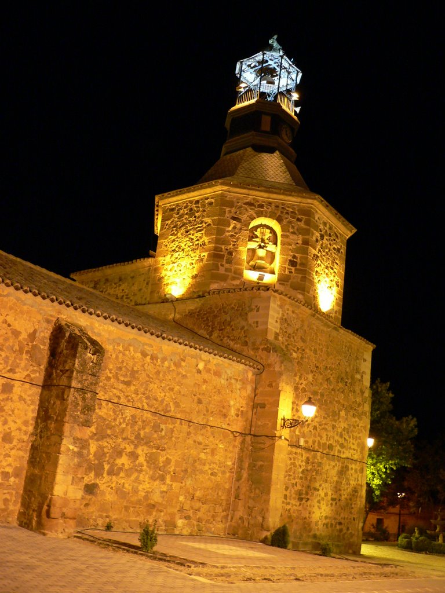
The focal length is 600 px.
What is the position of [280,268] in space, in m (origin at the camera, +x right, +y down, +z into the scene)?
(1.67, -0.81, 17.36)

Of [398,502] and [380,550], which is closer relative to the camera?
[380,550]

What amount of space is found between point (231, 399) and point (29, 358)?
18.2 ft

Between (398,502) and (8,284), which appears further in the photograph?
(398,502)

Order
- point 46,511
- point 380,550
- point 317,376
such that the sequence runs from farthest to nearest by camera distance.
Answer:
1. point 380,550
2. point 317,376
3. point 46,511

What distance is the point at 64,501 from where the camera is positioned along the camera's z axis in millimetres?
9922

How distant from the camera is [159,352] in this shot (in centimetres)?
1300

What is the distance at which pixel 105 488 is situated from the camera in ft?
37.8

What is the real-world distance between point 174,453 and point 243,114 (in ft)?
42.6

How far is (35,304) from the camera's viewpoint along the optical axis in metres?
11.0

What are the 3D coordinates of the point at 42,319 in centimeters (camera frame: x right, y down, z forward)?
(-331, 43, 1104)

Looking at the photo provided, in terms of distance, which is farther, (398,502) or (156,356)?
(398,502)

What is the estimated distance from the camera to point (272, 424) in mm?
14703

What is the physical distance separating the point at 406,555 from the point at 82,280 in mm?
14064

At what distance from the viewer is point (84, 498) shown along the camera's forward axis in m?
11.1

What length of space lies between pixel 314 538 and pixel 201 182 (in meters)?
10.8

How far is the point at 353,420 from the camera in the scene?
1822cm

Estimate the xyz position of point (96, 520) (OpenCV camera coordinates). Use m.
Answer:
(-2.36, 4.19, 11.25)

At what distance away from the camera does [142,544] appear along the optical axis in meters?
9.36

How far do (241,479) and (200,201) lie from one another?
822 centimetres

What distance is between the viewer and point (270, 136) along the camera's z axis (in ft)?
67.7

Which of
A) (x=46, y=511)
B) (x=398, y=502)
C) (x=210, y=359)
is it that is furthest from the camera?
(x=398, y=502)

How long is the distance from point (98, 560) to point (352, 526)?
452 inches
